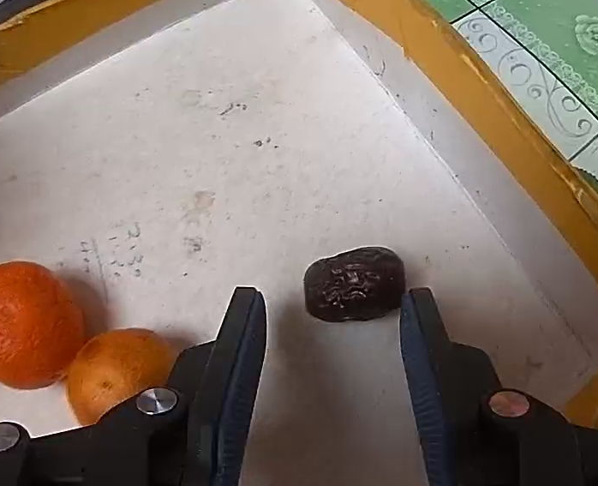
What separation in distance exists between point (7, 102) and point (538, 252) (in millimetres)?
190

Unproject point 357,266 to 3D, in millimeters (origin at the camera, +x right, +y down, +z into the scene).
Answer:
(15, 6, 135)

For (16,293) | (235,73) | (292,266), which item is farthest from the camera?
(235,73)

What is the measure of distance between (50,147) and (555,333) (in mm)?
175

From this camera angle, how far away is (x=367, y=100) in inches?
6.54

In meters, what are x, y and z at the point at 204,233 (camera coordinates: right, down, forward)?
(-0.028, -0.002, 0.156)

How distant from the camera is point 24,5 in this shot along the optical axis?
0.19 m

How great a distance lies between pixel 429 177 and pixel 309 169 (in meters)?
0.04

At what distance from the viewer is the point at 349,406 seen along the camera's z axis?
13.4cm

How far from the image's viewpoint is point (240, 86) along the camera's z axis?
173mm

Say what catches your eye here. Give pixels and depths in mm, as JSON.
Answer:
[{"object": "dark date", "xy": [355, 283], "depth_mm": 134}]

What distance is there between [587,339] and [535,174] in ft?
0.17

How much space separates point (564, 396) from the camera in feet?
0.42

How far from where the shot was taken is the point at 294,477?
0.13 meters

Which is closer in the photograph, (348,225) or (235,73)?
(348,225)

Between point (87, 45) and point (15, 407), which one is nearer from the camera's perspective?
point (15, 407)

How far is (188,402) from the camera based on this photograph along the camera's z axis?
84 mm

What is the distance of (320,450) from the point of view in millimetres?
131
